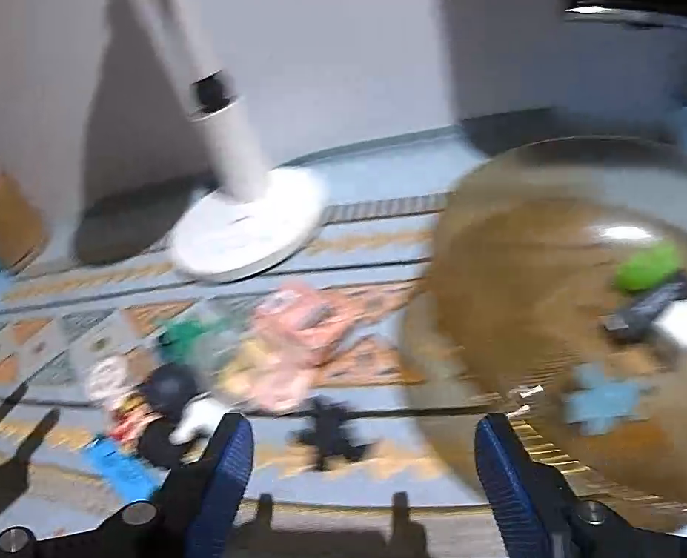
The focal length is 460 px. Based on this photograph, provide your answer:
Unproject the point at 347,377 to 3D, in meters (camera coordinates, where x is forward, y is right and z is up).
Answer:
(0.285, 0.003, -0.063)

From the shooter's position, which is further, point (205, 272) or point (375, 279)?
point (205, 272)

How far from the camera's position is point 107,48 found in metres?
0.409

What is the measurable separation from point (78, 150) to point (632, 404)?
0.633 meters

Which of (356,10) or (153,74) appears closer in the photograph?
(356,10)

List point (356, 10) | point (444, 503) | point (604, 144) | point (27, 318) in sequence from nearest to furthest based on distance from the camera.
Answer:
1. point (444, 503)
2. point (604, 144)
3. point (356, 10)
4. point (27, 318)

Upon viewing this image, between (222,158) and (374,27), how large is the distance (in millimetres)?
188

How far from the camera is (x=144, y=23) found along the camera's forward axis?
388 millimetres

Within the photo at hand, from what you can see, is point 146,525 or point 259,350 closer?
point 146,525

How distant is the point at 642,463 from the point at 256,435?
0.228m

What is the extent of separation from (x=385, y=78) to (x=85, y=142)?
38.1 cm

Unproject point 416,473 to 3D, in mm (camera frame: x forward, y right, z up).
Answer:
(227, 39, -104)

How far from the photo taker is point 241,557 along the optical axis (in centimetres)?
21.3

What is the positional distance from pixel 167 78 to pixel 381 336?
1.183ft

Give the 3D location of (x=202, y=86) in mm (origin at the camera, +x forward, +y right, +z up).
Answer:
(369, -126, 173)

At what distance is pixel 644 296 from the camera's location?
0.250m

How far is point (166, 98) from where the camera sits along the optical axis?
0.452 metres

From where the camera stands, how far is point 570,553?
0.203 ft

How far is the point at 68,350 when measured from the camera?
0.382 meters

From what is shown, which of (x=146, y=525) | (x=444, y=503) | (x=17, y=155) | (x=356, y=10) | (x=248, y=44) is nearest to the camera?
(x=146, y=525)

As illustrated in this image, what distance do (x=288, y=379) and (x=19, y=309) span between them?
16.36 inches

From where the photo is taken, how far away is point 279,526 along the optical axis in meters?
0.222

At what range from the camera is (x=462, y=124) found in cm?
43.4
